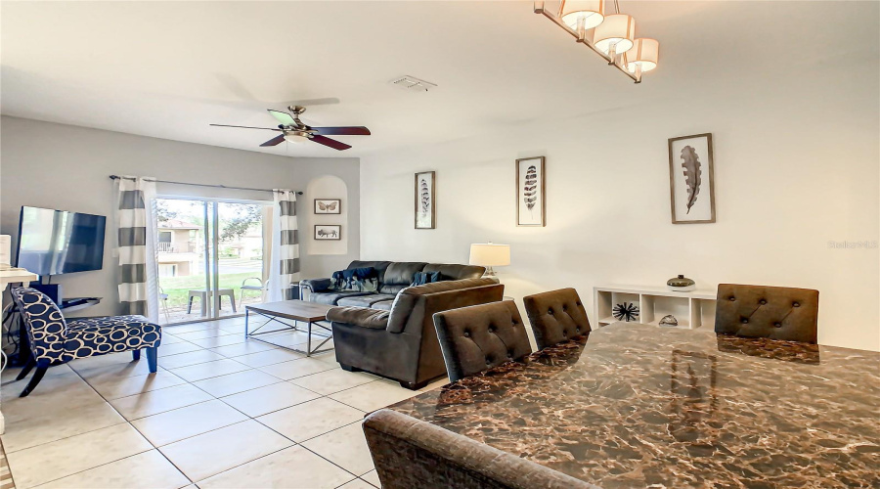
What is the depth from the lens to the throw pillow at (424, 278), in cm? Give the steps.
Edges: (411, 283), (441, 277)
Physical size parallel to the image plane ~ 39.0 cm
Size in the image = sqrt((441 - 411)**2 + (283 - 277)**2) = 31 px
Focal length ~ 460 px
Distance = focal length * physical size / size in the image = 460 * 39.0 / 31 = 578.7 cm
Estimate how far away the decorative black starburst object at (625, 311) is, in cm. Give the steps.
Edges: (612, 311), (639, 311)
Physical size parallel to the image plane ~ 25.9 cm
Size in the image = 639 - 612 = 27 px
Distance = focal length * physical size / size in the image = 460 * 25.9 / 27 = 441.3 cm
